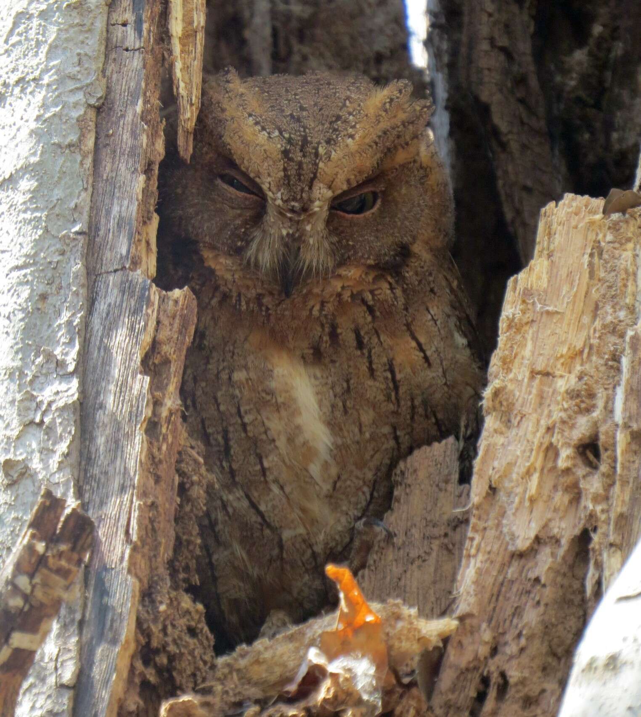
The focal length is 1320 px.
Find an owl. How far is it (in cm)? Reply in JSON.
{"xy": [310, 323], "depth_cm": 50.3}
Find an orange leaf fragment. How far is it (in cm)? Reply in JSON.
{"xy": [355, 625], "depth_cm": 35.9}
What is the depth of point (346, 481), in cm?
50.6
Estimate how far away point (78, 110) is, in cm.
42.6
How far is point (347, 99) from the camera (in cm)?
49.8
